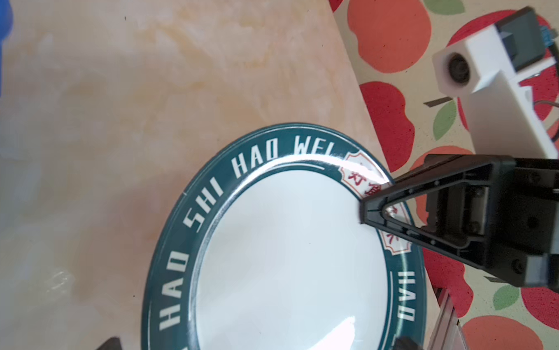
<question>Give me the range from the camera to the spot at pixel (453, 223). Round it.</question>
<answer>19 cm.</answer>
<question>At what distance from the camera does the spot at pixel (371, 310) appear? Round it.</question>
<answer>18 cm.</answer>
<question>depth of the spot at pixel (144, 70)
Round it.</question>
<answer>24 cm.</answer>
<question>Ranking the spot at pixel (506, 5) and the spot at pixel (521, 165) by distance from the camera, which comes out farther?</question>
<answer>The spot at pixel (506, 5).</answer>
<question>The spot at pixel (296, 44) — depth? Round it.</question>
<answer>43 cm.</answer>
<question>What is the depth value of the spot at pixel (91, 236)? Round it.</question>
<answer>18 cm.</answer>
